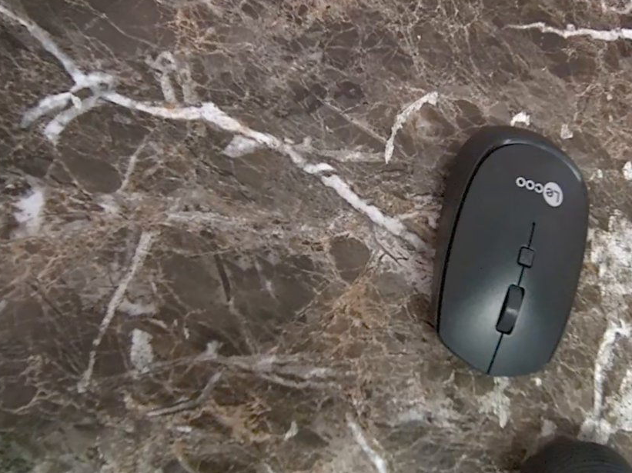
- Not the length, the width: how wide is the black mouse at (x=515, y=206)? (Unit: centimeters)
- 5.8 cm
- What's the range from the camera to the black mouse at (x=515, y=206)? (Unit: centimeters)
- 19.8 cm
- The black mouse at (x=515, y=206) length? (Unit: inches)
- 3.6 in
